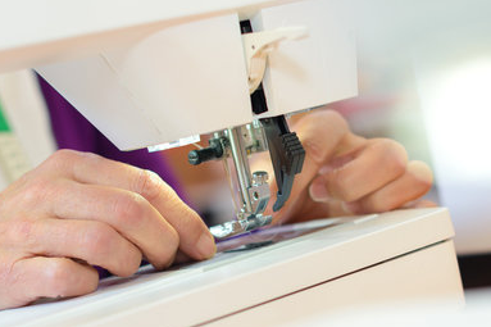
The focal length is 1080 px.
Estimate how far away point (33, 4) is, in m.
0.45
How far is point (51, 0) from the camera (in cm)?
45.5
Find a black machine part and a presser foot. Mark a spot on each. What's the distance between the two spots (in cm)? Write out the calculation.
Black machine part: pixel (283, 155), depth ≈ 53.0 cm
Presser foot: pixel (240, 226), depth ≈ 55.2 cm
Difference in the image plane ≈ 4.1 cm
Depth difference = 55.2 - 53.0 = 2.2 cm
Straight-line distance = √(difference in the image plane² + depth difference²) = √(4.1² + 2.2²) = 4.7 cm
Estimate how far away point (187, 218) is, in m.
0.54
